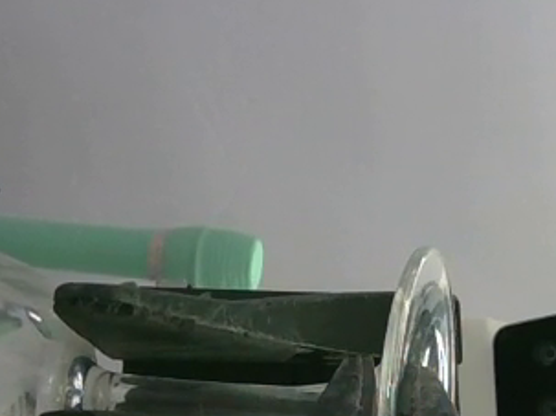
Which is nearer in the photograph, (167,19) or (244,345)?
(244,345)

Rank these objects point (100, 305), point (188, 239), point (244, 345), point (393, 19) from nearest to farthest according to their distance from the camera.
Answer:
1. point (100, 305)
2. point (244, 345)
3. point (188, 239)
4. point (393, 19)

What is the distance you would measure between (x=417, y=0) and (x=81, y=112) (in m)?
0.329

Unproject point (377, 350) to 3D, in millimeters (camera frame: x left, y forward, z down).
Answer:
(-28, 216, 40)

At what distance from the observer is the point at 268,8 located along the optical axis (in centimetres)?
74.4

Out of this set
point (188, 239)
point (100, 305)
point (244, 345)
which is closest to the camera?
point (100, 305)

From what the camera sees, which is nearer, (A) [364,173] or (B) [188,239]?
(B) [188,239]

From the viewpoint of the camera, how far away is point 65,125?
2.573ft

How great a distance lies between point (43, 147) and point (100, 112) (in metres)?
0.064

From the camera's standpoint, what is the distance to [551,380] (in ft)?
0.786

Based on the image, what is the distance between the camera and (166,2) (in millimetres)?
748

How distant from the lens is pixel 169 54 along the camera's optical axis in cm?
76.1

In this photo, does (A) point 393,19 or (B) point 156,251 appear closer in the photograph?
(B) point 156,251

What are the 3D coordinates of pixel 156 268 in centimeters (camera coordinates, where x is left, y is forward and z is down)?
(7.8, 54.5, 4.1)

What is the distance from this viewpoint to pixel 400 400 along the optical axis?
0.111 meters

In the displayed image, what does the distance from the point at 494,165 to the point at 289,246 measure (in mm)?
222

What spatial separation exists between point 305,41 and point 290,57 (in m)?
0.020

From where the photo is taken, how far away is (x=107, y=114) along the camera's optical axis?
30.69 inches

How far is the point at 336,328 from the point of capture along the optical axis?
0.216 metres

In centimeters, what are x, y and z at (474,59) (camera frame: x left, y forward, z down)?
(-18.8, 74.7, -14.1)

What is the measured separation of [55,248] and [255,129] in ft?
0.910

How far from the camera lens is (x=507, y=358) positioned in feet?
0.825

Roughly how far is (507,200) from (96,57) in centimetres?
41.5
